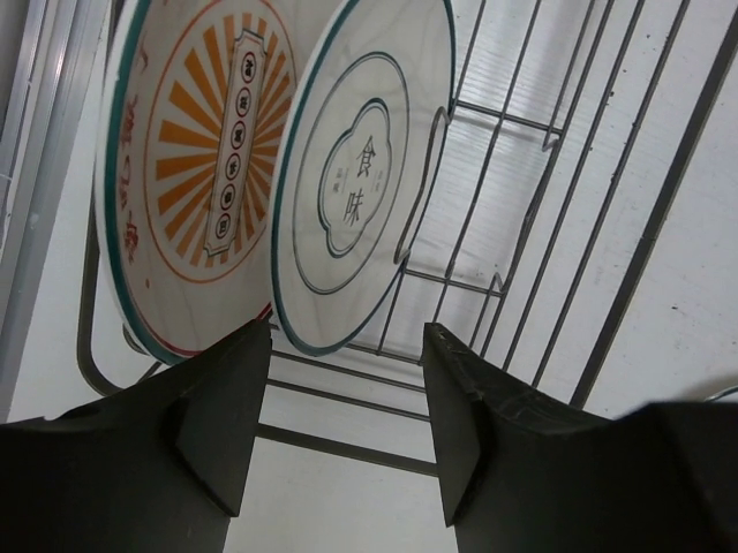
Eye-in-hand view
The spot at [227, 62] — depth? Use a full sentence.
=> The distance from the camera to the spot at [227, 62] is 17.3 cm.
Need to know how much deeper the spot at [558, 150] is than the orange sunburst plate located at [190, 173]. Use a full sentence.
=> The depth gap between the orange sunburst plate located at [190, 173] and the farther spot at [558, 150] is 12.7 cm.
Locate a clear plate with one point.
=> I can't spot any clear plate.
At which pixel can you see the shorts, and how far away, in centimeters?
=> I can't find the shorts in this picture.
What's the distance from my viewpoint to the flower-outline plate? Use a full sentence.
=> The distance from the camera to the flower-outline plate comes out to 21.7 cm.
